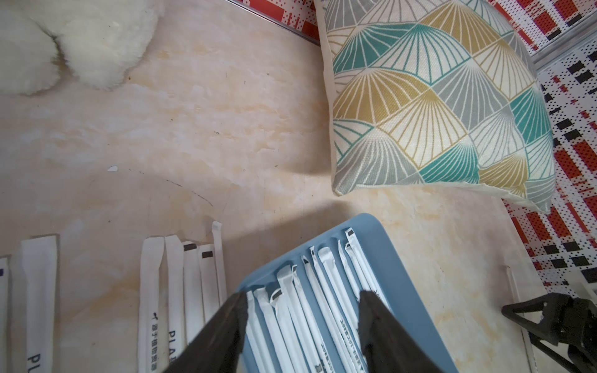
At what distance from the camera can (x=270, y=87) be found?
0.314 metres

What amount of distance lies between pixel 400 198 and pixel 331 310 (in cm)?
21.4

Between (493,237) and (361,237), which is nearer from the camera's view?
(361,237)

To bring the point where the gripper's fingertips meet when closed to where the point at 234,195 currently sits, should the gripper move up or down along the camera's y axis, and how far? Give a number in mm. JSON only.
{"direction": "up", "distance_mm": 40}

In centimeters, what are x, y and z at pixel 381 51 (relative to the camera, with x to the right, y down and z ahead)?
(9.0, -14.1, 23.8)

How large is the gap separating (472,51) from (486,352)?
0.384m

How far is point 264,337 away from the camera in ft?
0.598

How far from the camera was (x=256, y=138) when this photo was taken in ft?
0.869

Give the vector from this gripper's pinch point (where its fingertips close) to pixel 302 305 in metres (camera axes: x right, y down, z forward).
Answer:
(0.001, 0.060, 0.109)

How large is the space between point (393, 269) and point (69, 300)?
285 millimetres

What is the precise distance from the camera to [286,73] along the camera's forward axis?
34.5cm

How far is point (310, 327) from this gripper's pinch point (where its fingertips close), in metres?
0.130

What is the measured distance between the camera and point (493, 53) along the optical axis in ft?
0.816

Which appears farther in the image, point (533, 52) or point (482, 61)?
point (533, 52)

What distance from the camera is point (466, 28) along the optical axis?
24.1cm

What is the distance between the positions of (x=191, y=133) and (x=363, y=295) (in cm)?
22.2

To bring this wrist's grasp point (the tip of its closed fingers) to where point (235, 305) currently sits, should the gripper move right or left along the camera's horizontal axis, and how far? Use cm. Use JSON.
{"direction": "left", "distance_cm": 2.6}

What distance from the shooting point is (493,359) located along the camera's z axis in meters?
0.306

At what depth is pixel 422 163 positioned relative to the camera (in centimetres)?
22.0

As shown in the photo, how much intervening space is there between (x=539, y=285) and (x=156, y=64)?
79.6cm

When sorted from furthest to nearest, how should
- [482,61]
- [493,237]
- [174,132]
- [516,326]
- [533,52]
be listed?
[533,52] > [493,237] > [516,326] > [482,61] > [174,132]

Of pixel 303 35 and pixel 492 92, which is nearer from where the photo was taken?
pixel 492 92

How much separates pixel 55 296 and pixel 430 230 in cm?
44.0

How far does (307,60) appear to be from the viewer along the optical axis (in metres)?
0.389

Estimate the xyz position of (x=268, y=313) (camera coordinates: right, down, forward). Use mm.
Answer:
(-30, 109, 189)

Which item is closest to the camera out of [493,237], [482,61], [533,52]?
[482,61]

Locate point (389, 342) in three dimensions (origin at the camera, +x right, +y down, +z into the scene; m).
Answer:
(0.027, 0.046, 0.065)
